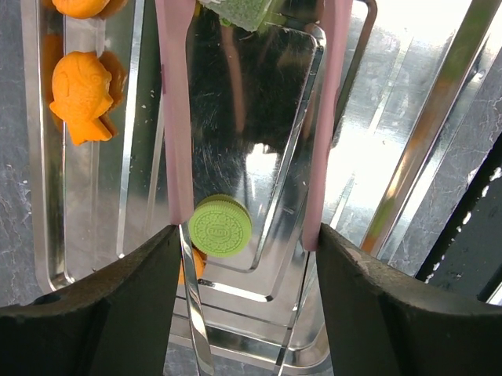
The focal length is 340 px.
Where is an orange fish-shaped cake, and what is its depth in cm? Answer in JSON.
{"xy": [81, 77], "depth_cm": 19.7}
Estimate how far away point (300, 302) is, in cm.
26.8
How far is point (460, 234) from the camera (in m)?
0.227
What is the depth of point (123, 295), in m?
0.079
